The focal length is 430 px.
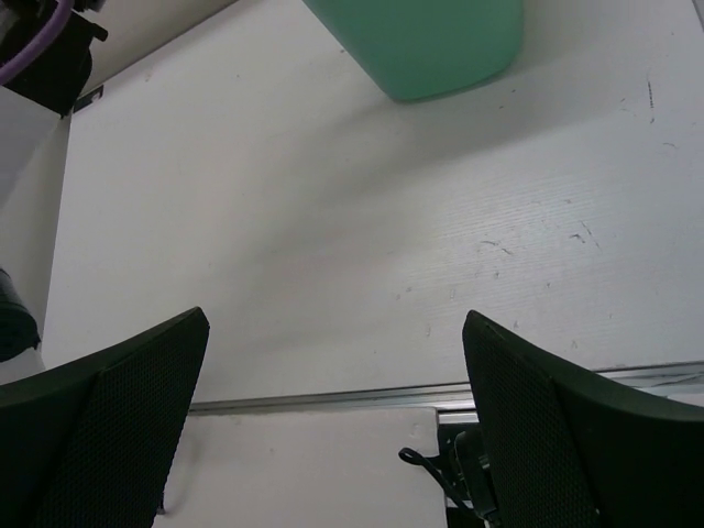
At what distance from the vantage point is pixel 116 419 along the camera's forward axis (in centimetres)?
9.3

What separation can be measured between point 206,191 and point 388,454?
1.616 ft

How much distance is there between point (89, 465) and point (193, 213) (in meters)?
0.671

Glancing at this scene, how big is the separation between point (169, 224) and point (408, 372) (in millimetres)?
490

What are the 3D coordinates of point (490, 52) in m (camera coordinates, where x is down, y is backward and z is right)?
(-0.235, -0.460, 0.148)

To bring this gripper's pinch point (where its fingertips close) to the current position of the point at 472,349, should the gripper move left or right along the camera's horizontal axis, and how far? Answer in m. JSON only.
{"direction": "right", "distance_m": 0.045}

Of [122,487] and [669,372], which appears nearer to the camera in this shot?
[122,487]

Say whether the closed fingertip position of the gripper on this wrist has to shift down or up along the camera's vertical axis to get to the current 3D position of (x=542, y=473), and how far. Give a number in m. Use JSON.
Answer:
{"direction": "down", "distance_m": 0.025}

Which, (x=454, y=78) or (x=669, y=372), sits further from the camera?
(x=454, y=78)

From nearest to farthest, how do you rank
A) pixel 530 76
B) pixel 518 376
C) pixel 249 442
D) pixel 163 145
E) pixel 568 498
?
1. pixel 568 498
2. pixel 518 376
3. pixel 530 76
4. pixel 249 442
5. pixel 163 145

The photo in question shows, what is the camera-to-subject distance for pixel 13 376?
445 mm

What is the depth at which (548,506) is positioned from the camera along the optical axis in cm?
8.5

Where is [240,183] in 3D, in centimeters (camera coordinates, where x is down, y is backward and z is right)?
(-13.6, -66.8, -17.4)

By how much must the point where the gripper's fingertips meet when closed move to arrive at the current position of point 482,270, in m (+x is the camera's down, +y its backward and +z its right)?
(-0.017, -0.312, 0.145)

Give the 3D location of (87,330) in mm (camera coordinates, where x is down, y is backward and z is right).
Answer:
(110, -784, -487)

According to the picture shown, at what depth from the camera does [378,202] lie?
541 millimetres

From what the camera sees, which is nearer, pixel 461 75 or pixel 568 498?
pixel 568 498

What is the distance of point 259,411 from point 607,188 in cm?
47.8

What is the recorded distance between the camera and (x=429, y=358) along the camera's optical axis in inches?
18.46

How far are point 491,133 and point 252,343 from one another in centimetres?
40.4

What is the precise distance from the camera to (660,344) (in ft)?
1.219

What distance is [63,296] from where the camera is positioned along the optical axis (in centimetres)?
84.6

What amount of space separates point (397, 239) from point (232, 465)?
0.362 meters

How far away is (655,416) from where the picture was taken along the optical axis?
0.061 m

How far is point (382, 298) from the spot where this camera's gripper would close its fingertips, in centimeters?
36.4

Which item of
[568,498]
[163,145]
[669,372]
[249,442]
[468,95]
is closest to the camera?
[568,498]

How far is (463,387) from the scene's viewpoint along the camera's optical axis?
1.465 feet
